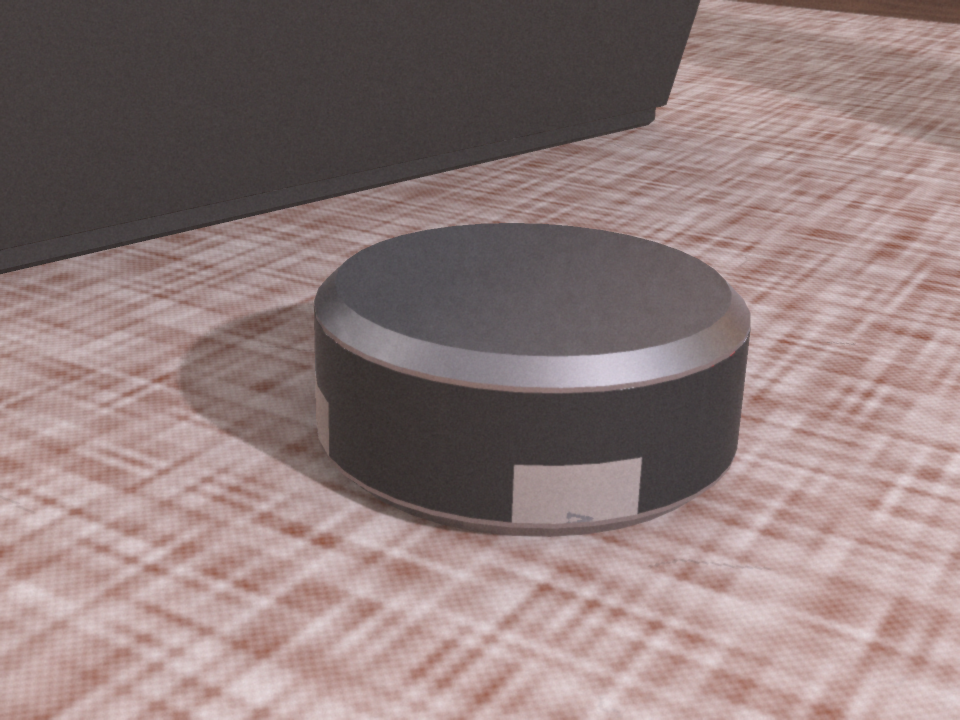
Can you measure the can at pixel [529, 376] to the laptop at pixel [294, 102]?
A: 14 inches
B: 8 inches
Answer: B
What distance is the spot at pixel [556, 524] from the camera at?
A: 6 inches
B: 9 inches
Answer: B
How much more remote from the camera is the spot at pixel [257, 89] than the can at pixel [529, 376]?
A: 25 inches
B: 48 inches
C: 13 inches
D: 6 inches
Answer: D
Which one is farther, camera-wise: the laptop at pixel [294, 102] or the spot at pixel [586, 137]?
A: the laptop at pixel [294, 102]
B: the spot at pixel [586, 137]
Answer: B
